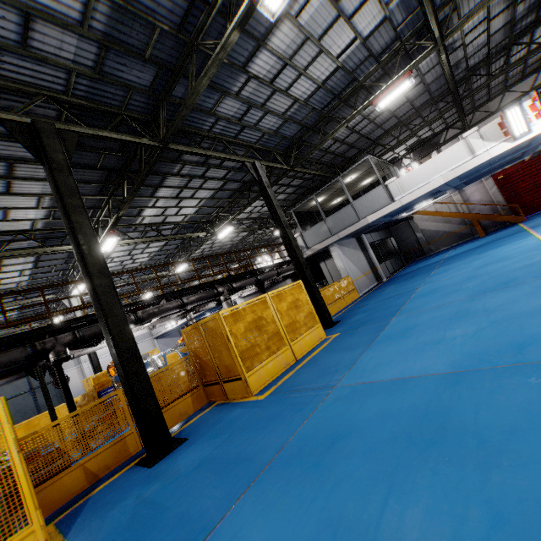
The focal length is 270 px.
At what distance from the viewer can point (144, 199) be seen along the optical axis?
13.6 metres

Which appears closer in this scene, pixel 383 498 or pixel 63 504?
pixel 383 498

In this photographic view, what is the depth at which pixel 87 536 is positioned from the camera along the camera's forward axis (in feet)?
12.4

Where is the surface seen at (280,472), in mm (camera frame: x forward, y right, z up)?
(3305, 119, -2473)

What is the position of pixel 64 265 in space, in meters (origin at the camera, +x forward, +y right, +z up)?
(16.59, -12.63, 0.34)

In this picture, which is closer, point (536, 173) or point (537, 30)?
point (537, 30)

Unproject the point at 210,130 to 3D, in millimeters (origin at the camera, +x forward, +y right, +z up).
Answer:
(10750, -2402, 5560)

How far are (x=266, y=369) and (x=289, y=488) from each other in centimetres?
437

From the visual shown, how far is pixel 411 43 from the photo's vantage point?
34.3ft

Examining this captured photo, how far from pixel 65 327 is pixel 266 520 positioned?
9.49 metres

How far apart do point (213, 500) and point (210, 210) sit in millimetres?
16625

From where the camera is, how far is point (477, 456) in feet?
7.70

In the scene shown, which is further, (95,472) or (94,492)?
(95,472)

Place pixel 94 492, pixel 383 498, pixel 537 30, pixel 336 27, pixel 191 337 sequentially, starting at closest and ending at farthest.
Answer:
pixel 383 498
pixel 94 492
pixel 191 337
pixel 336 27
pixel 537 30

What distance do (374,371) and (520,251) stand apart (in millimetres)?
8752

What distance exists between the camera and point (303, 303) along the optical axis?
9547 millimetres

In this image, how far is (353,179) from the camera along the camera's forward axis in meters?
18.0

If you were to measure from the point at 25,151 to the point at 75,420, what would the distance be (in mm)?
8044

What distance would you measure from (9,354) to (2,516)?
18.5 feet

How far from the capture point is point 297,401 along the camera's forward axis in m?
5.19

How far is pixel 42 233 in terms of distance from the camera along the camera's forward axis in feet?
41.7

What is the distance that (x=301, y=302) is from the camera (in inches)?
375

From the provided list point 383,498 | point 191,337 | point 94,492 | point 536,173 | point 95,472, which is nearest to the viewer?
point 383,498
